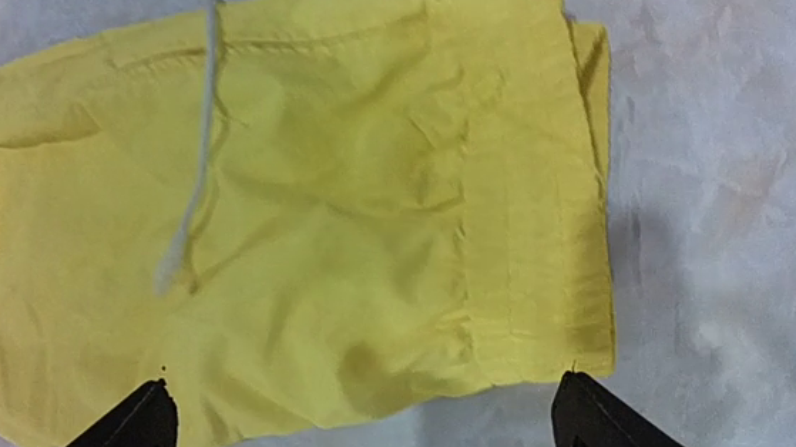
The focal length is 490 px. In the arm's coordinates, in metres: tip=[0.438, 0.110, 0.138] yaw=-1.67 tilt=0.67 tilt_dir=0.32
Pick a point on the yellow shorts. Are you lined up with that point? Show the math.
Yellow shorts: pixel (396, 249)
Spot straight below the gripper: (423, 350)
Gap right in the picture ≈ -0.009 m
Gap up in the picture ≈ 0.035 m
Picture right, in the arm's axes = (cos(yaw), sin(yaw)) = (cos(-1.67), sin(-1.67)) = (-0.099, -0.995)
Picture up, in the arm's axes = (-sin(yaw), cos(yaw)) = (0.995, -0.099)
Move = gap right × picture right + gap up × picture up = -0.009 × (-0.099, -0.995) + 0.035 × (0.995, -0.099) = (0.036, 0.005) m
Goal = tip + move = (0.438, 0.110) + (0.036, 0.005) = (0.474, 0.115) m
Length of the move = √(0.036² + 0.005²) = 0.036 m
Lined up (within 0.02 m)? 0.036 ≥ 0.02, so no
